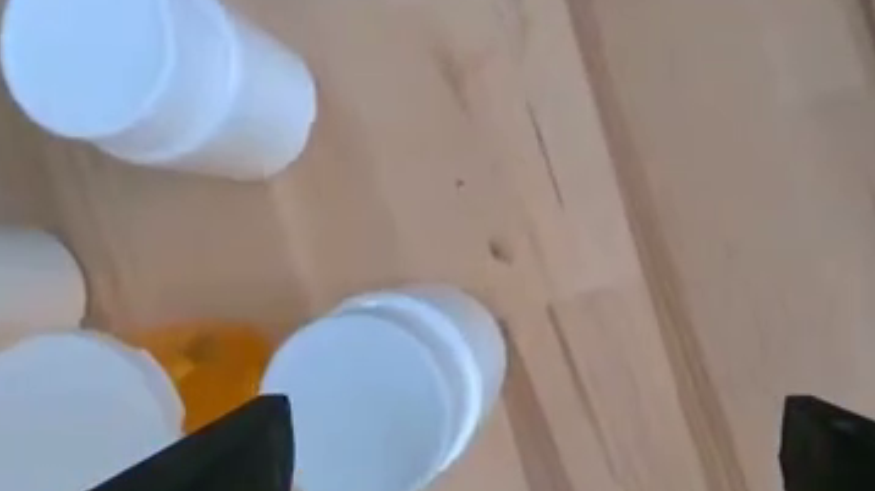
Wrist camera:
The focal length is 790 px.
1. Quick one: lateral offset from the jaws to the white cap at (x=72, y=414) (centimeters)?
8.7 cm to the left or so.
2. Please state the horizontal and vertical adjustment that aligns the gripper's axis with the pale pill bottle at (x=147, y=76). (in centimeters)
6.9 cm to the left and 4.2 cm up, then it's aligned.
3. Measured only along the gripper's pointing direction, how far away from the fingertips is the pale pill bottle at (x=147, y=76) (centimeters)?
About 4.9 cm, forward only.
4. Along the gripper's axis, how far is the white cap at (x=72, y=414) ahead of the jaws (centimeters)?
The white cap at (x=72, y=414) is 3.6 cm ahead.
